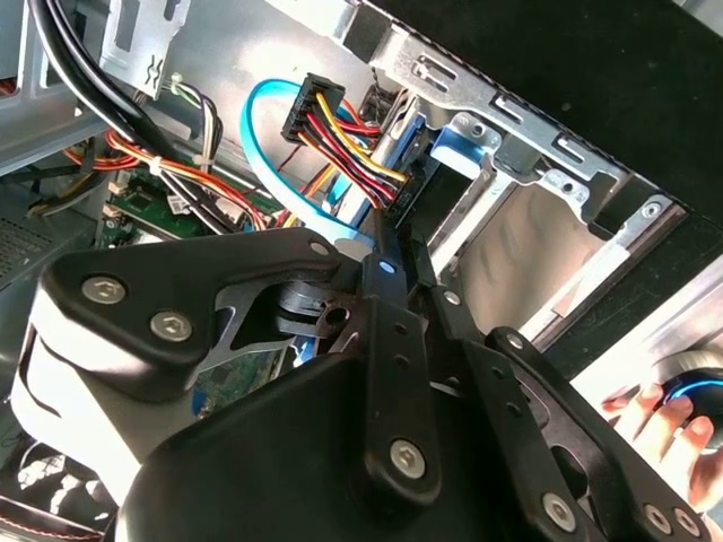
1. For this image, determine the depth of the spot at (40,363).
About 7.7 centimeters.
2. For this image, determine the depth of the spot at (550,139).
About 12.8 centimeters.
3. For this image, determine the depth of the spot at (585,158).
About 13.0 centimeters.
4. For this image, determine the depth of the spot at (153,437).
About 6.7 centimeters.
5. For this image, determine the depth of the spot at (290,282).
About 10.9 centimeters.
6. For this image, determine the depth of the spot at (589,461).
About 9.3 centimeters.
